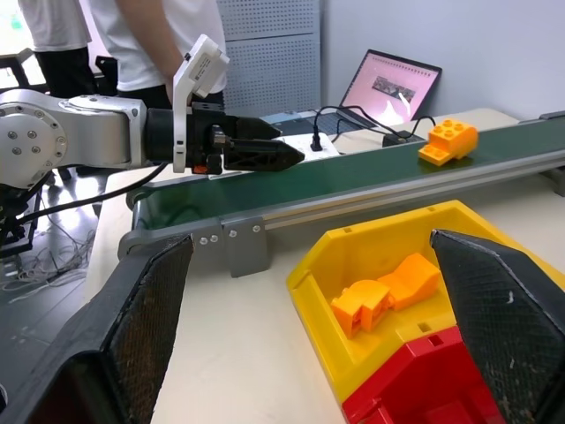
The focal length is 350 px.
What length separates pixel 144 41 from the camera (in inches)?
34.04

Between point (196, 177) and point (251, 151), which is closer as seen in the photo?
point (251, 151)

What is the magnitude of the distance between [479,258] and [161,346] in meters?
0.07

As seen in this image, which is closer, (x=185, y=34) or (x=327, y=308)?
(x=327, y=308)

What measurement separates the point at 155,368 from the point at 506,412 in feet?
0.24

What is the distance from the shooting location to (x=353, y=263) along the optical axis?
317 mm

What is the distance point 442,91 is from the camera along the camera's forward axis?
0.93 meters

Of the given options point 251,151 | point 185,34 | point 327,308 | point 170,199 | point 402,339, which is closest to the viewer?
point 402,339

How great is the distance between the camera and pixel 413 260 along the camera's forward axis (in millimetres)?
330

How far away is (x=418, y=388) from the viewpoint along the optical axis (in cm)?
22.0

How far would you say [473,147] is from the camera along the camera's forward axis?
0.42 metres

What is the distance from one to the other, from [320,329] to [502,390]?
0.676ft

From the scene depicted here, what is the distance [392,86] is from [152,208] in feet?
3.08

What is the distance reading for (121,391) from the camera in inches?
2.40

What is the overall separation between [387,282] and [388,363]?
0.13 m

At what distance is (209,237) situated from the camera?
0.34m

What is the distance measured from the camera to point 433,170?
40.0cm

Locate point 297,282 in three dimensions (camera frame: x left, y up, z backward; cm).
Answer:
(-1.6, -6.2, -30.7)

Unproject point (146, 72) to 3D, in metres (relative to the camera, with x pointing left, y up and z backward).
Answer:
(0.366, 0.384, -0.956)

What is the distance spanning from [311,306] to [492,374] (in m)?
0.22

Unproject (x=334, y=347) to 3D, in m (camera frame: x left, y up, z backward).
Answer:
(-0.040, -0.097, -0.250)

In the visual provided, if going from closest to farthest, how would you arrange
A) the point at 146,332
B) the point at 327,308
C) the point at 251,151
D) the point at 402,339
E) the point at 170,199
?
the point at 146,332 → the point at 402,339 → the point at 327,308 → the point at 251,151 → the point at 170,199
